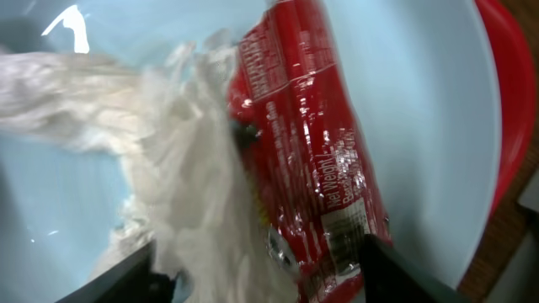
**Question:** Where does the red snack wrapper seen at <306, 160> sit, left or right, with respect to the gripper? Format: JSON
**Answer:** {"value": "right"}

